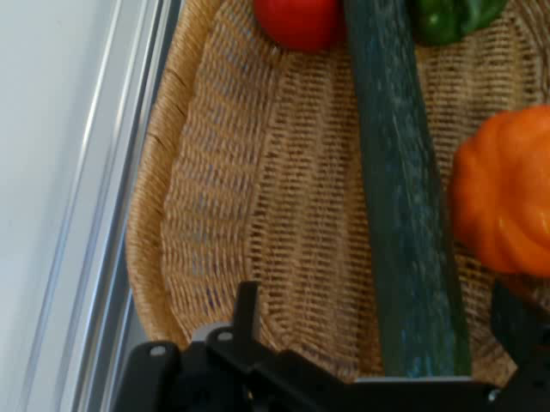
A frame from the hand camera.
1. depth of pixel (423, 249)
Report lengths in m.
approximately 0.237 metres
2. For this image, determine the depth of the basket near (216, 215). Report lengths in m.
approximately 0.340 metres
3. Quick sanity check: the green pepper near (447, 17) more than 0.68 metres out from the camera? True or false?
false
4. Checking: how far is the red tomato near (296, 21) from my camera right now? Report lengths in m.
approximately 0.321 metres
